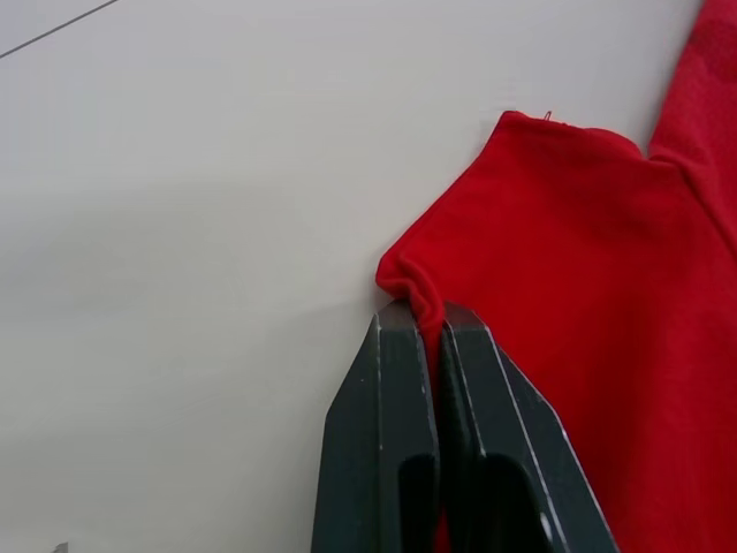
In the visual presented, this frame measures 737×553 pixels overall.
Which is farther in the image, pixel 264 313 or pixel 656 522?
pixel 264 313

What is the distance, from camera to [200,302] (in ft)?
0.334

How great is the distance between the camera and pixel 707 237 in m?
0.113

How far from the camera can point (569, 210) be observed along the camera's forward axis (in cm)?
12.0

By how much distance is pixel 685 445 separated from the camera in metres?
0.082

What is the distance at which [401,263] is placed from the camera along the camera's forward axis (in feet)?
0.340

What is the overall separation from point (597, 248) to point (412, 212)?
0.048 m

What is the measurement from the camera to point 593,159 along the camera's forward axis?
12.2 centimetres

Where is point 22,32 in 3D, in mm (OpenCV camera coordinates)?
(-116, -81, 150)

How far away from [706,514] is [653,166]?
8.4 centimetres

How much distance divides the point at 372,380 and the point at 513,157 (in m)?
0.086

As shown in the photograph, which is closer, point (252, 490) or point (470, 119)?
point (252, 490)

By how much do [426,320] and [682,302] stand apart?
0.214 ft

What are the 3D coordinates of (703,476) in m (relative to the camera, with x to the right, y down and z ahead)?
(0.059, 0.036, 0.079)

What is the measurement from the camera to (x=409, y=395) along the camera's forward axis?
0.205ft

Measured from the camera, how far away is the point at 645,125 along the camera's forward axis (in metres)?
0.151

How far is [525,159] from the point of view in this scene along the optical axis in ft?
0.412

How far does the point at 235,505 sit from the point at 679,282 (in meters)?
0.109

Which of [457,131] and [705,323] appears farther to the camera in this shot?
[457,131]

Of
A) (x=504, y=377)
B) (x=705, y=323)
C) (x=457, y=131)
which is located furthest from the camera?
(x=457, y=131)

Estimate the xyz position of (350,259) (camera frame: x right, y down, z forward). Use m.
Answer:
(-0.004, -0.004, 0.108)

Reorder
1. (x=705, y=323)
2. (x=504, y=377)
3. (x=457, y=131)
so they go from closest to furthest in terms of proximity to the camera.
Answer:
1. (x=504, y=377)
2. (x=705, y=323)
3. (x=457, y=131)
